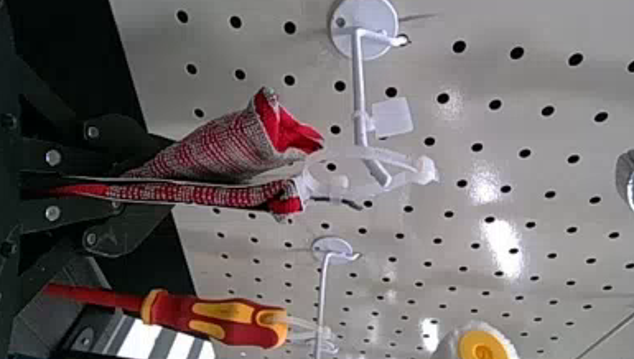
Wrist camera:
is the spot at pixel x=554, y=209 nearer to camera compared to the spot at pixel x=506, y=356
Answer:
No.
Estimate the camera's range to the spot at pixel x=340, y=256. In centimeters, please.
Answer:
Approx. 29 centimeters.
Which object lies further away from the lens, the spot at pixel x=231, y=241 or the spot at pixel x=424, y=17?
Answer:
The spot at pixel x=231, y=241.
